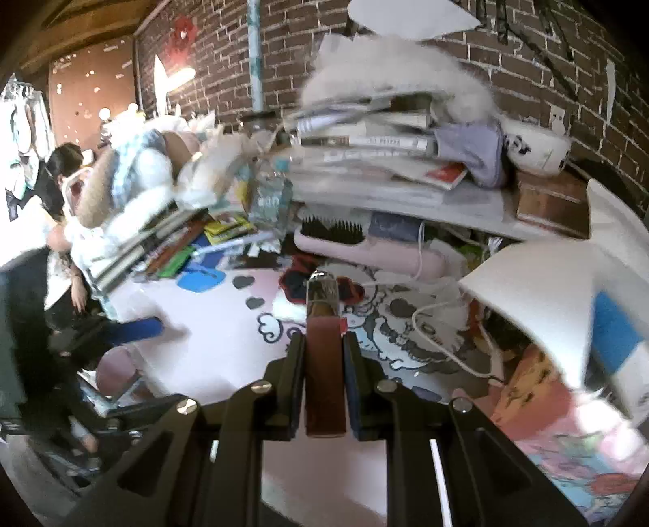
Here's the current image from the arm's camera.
Is a pink mat in the frame?
yep
